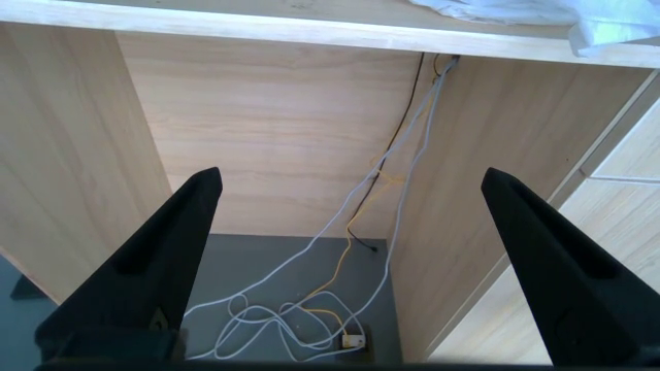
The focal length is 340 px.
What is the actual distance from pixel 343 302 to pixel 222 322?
387mm

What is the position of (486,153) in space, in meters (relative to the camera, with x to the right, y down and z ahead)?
(0.277, -0.084, 0.632)

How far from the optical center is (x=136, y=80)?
0.813 m

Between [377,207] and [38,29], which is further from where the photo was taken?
[377,207]

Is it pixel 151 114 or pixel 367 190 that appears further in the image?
pixel 367 190

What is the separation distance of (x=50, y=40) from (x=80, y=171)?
229 millimetres

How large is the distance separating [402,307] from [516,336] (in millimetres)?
358

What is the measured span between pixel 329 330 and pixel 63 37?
3.167 feet

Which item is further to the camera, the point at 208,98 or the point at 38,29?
the point at 208,98

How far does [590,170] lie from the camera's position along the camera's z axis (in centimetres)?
40.3

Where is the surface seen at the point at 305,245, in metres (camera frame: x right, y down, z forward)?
(-0.102, 0.169, 1.251)

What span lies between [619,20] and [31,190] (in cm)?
74.2

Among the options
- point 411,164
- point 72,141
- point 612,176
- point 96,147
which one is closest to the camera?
point 612,176

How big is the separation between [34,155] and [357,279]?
0.918 m

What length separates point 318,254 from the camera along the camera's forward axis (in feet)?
4.057

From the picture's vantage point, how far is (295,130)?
937 millimetres

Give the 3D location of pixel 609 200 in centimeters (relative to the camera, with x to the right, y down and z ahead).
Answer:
(34.1, 0.0, 43.4)

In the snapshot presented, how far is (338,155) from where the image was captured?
1.008 m

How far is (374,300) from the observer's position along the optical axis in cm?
115.4

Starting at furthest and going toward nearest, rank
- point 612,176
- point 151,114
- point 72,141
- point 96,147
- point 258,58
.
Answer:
point 151,114 > point 258,58 > point 96,147 > point 72,141 > point 612,176

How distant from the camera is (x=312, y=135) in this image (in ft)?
3.130

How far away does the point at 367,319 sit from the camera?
111.7 cm

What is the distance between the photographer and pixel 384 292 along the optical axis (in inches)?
46.19
